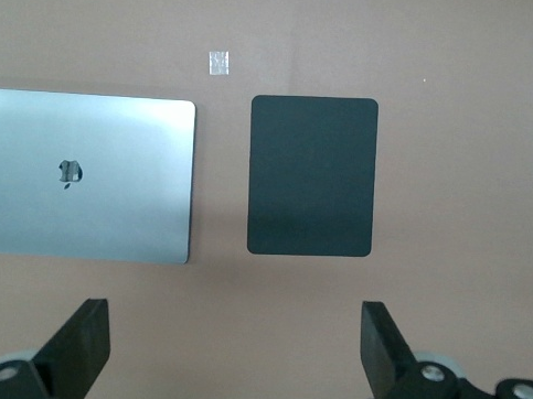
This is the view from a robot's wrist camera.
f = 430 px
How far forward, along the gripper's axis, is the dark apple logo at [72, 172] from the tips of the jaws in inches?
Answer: 15.0
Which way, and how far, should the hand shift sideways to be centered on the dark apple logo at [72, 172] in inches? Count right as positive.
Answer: -9.2
